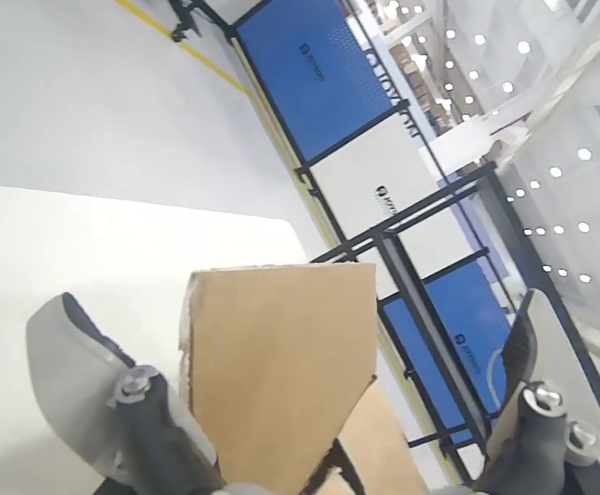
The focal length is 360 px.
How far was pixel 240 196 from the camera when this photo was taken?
7.439 feet

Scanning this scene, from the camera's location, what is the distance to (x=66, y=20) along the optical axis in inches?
64.82

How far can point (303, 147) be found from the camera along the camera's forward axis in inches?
137.92

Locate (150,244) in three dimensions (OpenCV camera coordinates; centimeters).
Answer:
(-16.8, -0.3, 43.0)

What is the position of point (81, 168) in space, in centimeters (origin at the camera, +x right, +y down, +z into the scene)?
(-72.8, -26.3, 131.1)

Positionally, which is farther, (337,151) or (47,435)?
(337,151)

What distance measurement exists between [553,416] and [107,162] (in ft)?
5.25

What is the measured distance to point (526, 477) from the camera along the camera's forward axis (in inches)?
2.16

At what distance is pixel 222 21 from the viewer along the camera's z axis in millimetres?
3557

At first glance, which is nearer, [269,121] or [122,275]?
[122,275]

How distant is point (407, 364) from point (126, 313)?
10.700 ft

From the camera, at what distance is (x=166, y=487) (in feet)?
0.21

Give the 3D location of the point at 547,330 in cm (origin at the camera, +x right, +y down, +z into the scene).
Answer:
(6.4, 2.1, 8.4)

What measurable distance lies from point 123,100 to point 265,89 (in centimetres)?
211.5

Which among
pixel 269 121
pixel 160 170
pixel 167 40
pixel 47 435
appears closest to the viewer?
pixel 47 435

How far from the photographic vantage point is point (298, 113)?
349.7 cm

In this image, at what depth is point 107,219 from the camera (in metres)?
0.40

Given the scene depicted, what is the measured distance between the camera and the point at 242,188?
2369mm

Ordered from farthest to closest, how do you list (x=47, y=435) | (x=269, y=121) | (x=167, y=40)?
(x=269, y=121) → (x=167, y=40) → (x=47, y=435)

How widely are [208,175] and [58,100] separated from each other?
782 millimetres

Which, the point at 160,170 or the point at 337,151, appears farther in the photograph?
the point at 337,151

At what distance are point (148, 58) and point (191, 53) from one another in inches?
27.69

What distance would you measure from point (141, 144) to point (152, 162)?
0.291 ft
